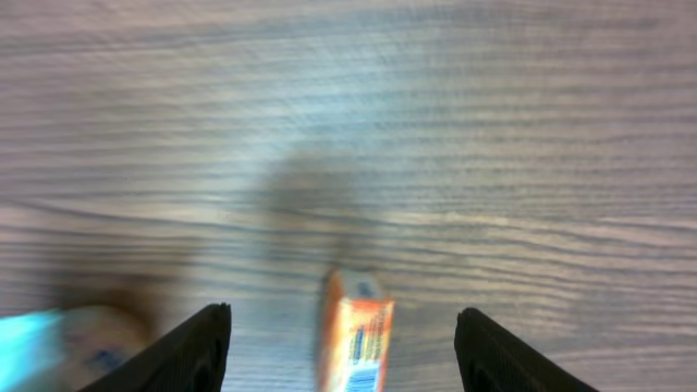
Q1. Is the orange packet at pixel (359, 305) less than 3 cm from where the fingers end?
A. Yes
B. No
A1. B

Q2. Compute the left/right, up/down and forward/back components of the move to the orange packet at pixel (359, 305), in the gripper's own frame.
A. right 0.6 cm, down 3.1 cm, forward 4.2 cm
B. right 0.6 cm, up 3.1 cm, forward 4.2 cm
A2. A

